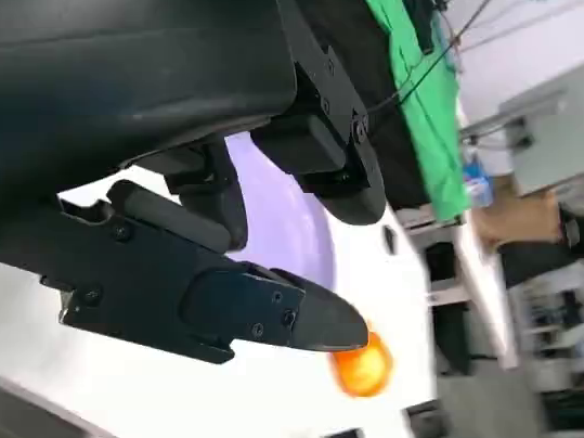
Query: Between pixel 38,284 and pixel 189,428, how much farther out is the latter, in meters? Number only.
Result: 0.055
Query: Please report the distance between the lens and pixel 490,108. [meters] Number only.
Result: 2.111
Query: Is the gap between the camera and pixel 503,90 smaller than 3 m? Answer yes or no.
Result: Yes
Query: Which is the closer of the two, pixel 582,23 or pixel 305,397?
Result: pixel 305,397
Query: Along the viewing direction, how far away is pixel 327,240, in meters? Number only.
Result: 0.478
